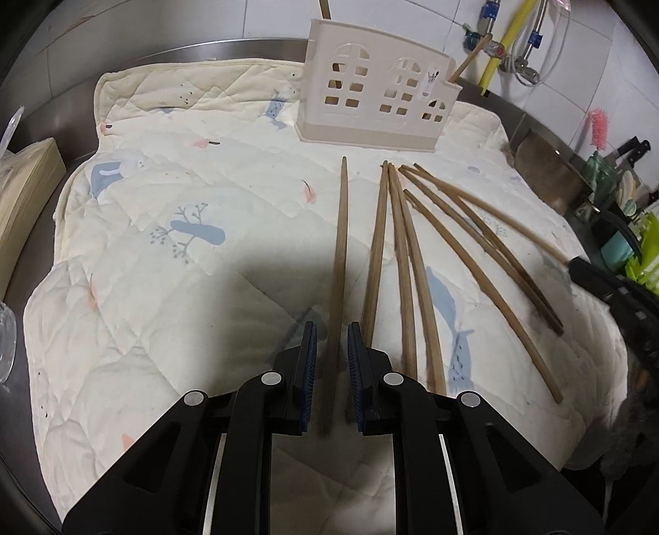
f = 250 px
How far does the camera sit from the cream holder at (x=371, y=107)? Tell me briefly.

Depth: 23.5cm.

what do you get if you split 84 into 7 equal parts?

12 in each part

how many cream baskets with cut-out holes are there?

just one

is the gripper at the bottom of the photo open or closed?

it's open, with a gap between its two fingers.

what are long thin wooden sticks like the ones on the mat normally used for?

picking up food, as chopsticks

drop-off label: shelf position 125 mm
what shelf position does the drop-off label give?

125 mm

